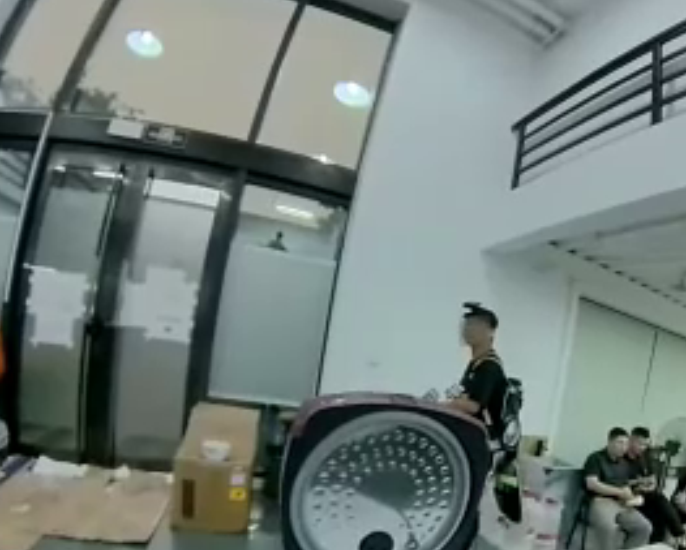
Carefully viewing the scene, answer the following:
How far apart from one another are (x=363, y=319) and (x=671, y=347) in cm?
406.3

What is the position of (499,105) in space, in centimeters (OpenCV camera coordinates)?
(140.7, -171.5, 367.4)

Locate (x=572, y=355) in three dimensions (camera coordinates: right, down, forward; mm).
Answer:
(2326, 745, 3519)

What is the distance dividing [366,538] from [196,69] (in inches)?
153.81

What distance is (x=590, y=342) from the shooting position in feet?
11.80

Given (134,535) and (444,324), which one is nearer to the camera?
(134,535)

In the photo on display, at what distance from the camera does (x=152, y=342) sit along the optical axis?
3081mm

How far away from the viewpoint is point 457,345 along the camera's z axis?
10.728ft

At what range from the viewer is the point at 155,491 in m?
2.58

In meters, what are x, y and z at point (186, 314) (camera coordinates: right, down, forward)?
(-1.225, 0.265, 3.157)

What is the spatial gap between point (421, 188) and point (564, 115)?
1.33 m

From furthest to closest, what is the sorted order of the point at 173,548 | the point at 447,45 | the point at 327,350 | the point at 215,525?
the point at 447,45 > the point at 327,350 > the point at 215,525 > the point at 173,548

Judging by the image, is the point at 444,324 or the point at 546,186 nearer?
the point at 546,186

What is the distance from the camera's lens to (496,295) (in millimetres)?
3410

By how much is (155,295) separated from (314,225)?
1.37m

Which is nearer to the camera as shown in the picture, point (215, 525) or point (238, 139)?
point (215, 525)

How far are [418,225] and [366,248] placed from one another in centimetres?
49.2

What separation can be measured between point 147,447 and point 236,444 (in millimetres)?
1067

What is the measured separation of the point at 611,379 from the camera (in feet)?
11.83

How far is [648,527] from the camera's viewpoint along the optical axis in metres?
2.02

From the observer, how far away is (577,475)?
269.6 cm

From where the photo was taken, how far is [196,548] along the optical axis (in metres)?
1.94

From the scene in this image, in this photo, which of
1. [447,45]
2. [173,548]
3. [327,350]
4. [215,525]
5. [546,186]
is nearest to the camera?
[173,548]
